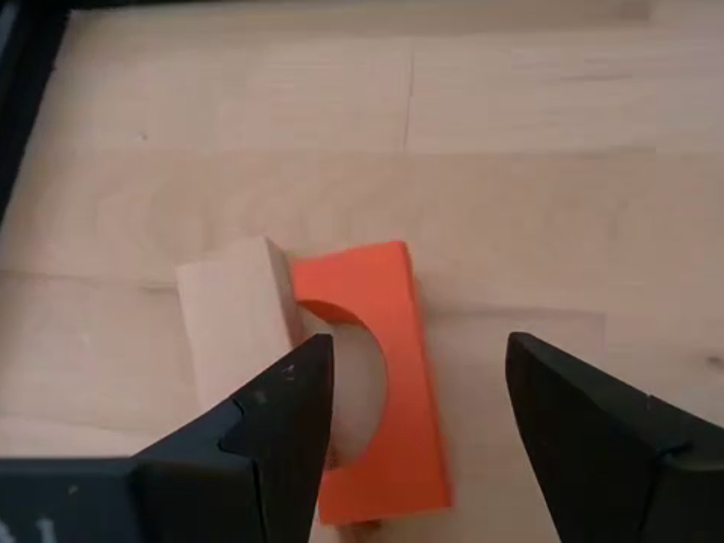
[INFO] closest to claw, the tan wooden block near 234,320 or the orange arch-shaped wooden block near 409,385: The orange arch-shaped wooden block.
